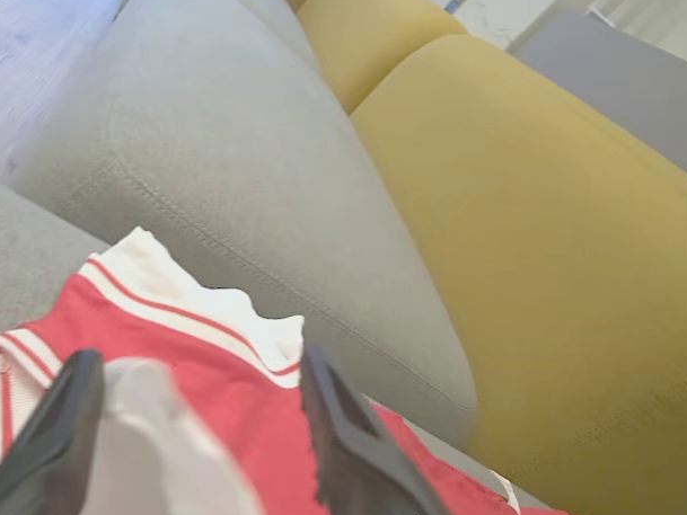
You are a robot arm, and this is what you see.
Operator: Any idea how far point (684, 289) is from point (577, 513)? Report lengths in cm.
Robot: Roughly 28.1 cm
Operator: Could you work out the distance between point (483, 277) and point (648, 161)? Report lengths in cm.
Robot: Roughly 25.6 cm
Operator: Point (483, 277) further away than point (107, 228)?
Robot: Yep
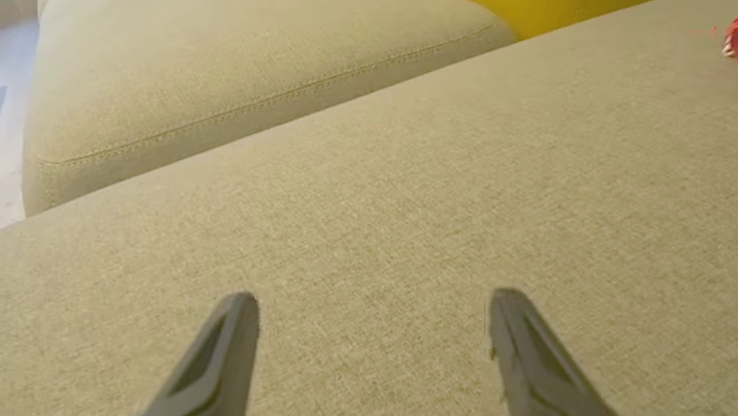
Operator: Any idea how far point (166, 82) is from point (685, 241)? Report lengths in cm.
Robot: Roughly 51.3 cm
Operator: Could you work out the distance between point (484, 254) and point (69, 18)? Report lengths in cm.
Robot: Roughly 99.0 cm
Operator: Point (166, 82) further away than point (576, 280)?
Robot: Yep
